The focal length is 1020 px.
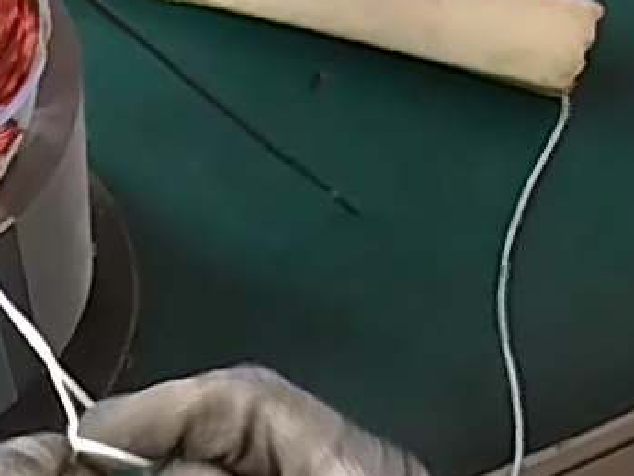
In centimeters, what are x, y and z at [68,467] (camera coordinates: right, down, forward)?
(-5.8, 5.4, 23.0)

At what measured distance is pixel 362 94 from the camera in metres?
0.49

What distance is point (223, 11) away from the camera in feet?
1.61

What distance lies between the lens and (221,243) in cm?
45.1

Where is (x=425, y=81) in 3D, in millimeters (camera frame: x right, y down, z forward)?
(46, -70, 492)

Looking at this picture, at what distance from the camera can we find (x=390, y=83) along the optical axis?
19.43 inches

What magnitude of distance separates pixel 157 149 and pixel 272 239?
0.07m

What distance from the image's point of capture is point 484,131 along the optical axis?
19.03 inches

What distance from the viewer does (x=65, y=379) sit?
9.62 inches

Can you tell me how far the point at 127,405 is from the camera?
0.24 metres

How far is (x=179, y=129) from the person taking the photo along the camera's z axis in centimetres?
45.0

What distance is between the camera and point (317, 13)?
0.48 meters

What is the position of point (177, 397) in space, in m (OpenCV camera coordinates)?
(-0.033, 0.038, 0.238)
